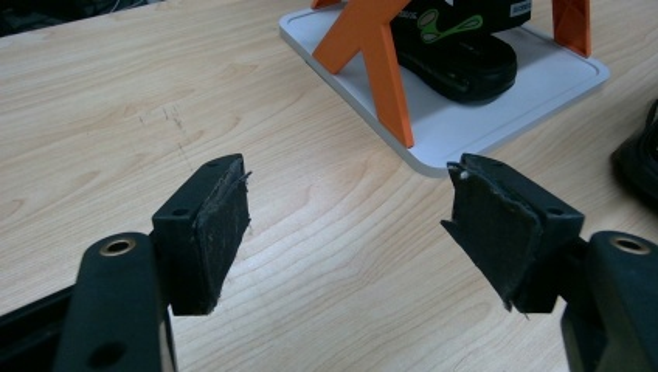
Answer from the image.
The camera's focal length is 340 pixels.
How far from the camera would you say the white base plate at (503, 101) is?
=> 302 mm.
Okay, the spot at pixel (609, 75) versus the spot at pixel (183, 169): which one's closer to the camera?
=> The spot at pixel (183, 169).
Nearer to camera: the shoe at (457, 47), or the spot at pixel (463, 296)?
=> The spot at pixel (463, 296).
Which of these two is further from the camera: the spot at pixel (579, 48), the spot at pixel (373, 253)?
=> The spot at pixel (579, 48).
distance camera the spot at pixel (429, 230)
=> 233 mm.
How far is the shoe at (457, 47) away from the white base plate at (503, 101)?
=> 64 mm.
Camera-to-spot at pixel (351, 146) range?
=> 277 mm.
